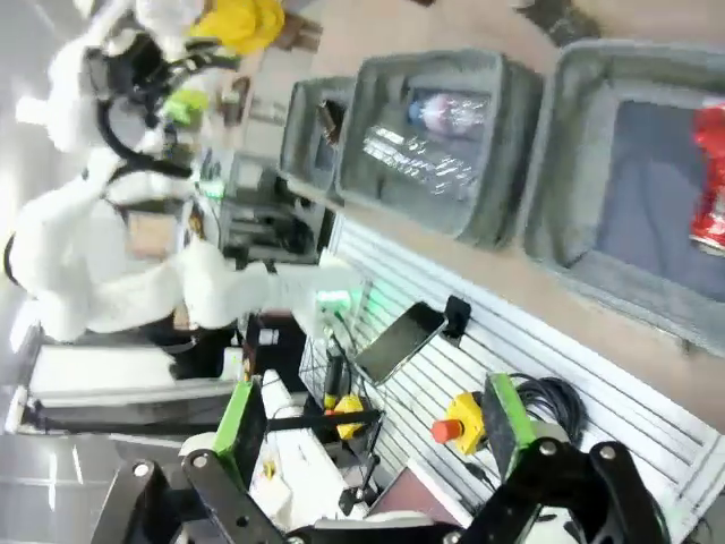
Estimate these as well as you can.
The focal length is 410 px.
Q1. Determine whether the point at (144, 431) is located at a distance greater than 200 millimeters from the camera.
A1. yes

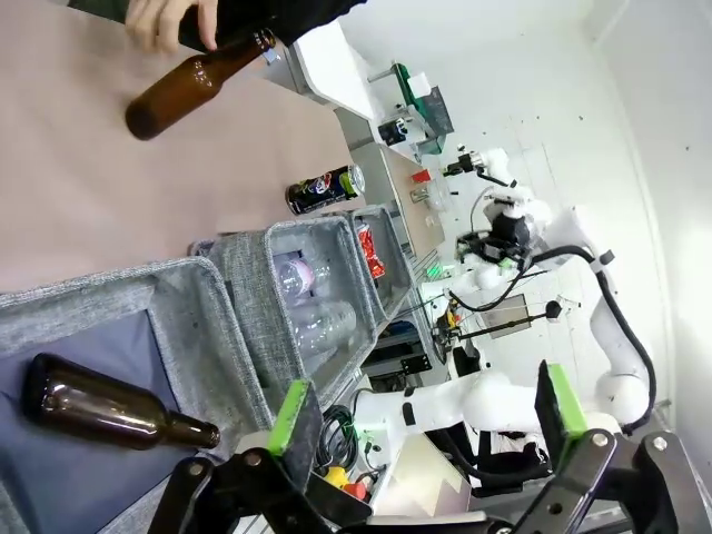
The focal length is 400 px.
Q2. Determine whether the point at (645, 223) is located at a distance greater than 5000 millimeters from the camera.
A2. no

